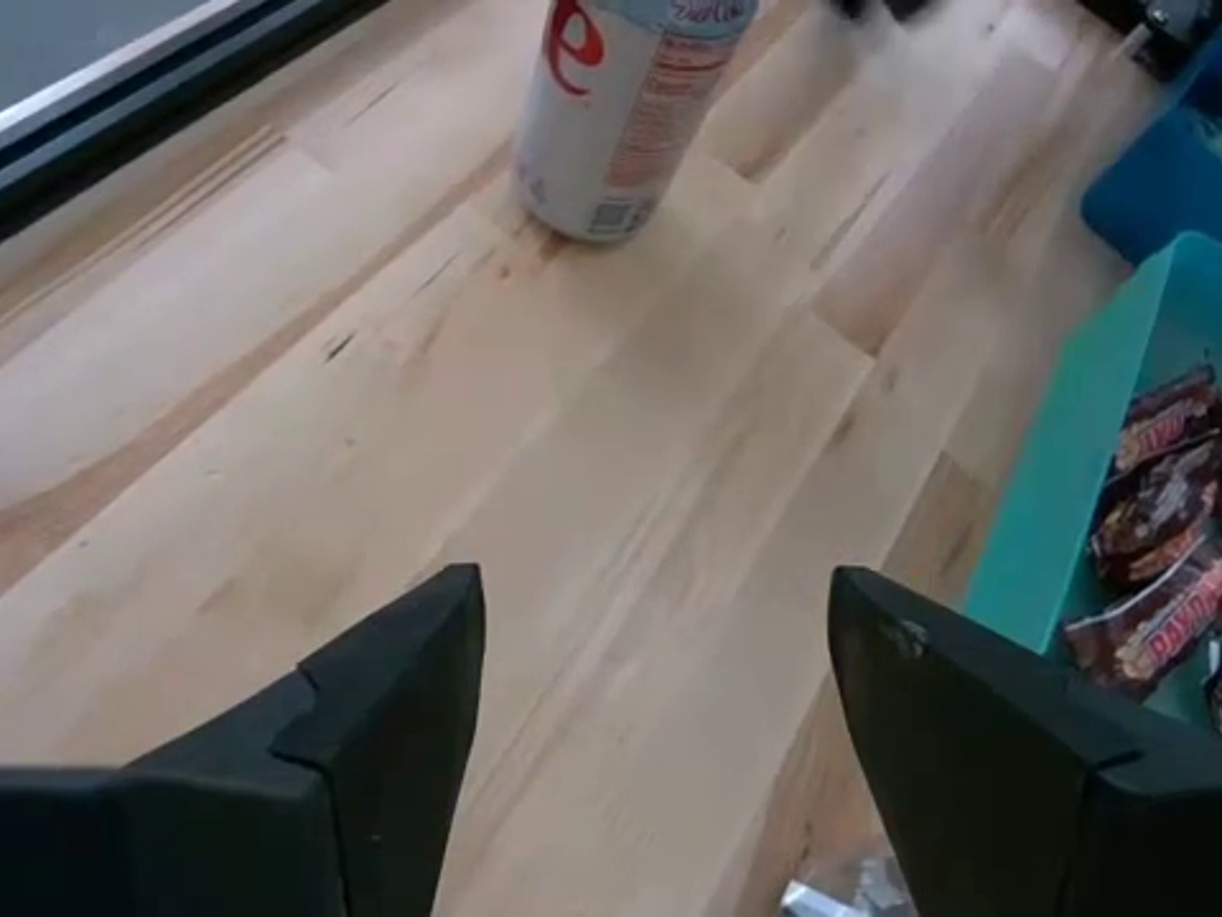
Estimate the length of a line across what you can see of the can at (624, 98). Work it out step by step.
Actual size ≈ 6.1 cm
Opposite edges: (540, 56), (694, 134)
Apparent size = √((694 - 540)² + (134 - 56)²) = 173 px
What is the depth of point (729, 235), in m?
0.37
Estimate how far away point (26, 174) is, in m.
0.28
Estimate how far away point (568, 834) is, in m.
0.25
